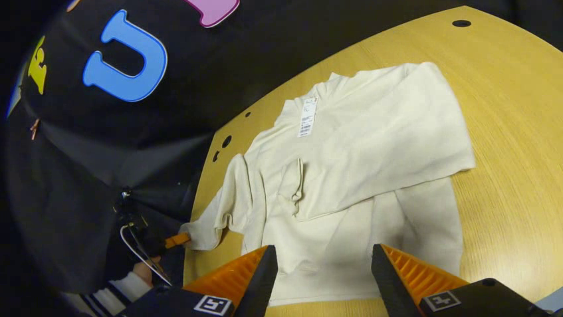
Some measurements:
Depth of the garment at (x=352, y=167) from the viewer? 12.0 inches
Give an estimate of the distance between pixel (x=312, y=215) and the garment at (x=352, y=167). 4.1 inches
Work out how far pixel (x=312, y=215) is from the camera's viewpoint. 12.5 inches
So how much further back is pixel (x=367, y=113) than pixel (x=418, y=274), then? 10.2 inches
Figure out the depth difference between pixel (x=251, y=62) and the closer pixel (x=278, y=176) 5.2 inches
